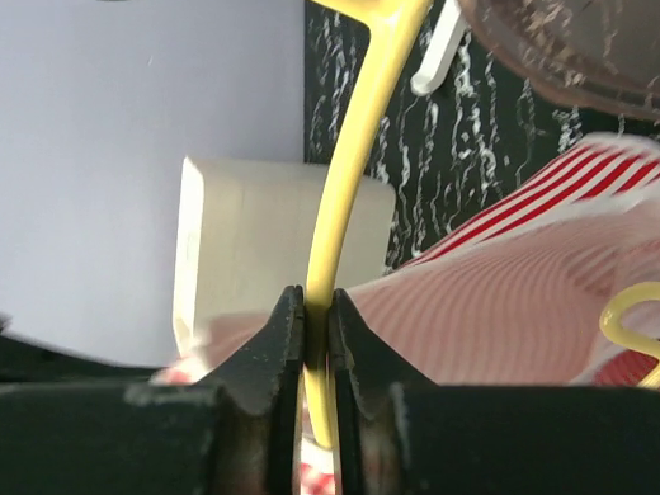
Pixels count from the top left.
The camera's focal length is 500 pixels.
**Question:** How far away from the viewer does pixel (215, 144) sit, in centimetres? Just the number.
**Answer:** 86.8

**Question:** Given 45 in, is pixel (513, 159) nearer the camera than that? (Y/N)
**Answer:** Y

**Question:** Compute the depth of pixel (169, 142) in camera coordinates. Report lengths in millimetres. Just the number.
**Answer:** 828

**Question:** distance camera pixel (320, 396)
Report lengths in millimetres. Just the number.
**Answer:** 129

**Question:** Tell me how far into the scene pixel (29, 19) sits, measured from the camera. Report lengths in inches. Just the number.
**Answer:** 28.1

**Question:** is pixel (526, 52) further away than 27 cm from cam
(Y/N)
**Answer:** Y

